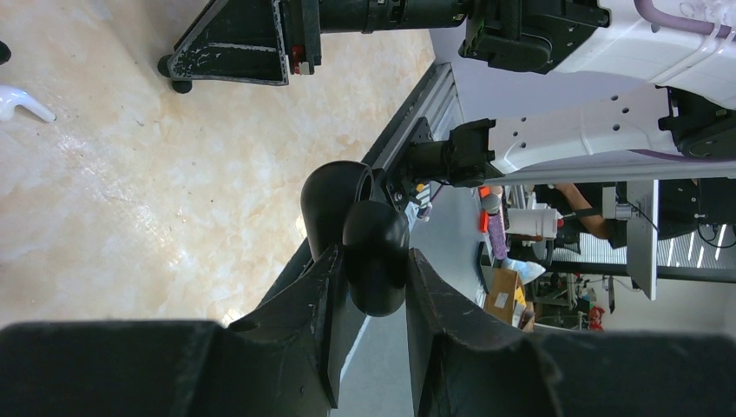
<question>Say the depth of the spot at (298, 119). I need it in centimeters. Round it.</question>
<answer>Roughly 39 centimeters</answer>
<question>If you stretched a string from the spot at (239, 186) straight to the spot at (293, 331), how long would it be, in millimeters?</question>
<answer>Roughly 279 millimeters</answer>
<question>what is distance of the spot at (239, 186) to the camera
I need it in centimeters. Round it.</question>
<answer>Roughly 33 centimeters</answer>
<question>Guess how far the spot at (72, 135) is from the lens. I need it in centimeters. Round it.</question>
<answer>Roughly 22 centimeters</answer>
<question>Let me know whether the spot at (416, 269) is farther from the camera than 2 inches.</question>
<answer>Yes</answer>
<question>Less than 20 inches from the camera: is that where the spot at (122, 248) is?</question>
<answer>Yes</answer>
